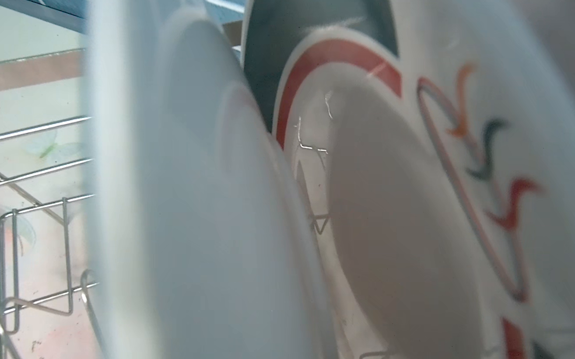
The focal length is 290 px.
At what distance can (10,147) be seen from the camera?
0.278 meters

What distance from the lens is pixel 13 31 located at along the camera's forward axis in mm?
335

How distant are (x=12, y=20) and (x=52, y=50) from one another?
0.055 meters

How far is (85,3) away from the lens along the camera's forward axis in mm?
355

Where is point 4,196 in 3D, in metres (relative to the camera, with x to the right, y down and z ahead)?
(-0.220, 0.015, 0.258)

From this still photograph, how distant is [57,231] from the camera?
245 millimetres

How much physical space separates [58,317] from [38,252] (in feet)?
0.168

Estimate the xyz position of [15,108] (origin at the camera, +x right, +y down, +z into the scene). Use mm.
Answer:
(-234, -55, 296)

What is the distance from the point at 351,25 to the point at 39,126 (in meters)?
0.308

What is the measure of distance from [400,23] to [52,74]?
1.139 ft

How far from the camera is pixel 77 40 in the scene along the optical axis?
0.331 metres

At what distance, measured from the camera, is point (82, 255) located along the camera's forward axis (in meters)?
0.236

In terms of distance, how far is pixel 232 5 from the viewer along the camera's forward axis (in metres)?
0.283

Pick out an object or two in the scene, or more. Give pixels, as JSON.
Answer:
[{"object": "red-rimmed plate", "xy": [460, 174]}]

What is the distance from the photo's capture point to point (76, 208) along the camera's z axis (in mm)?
253
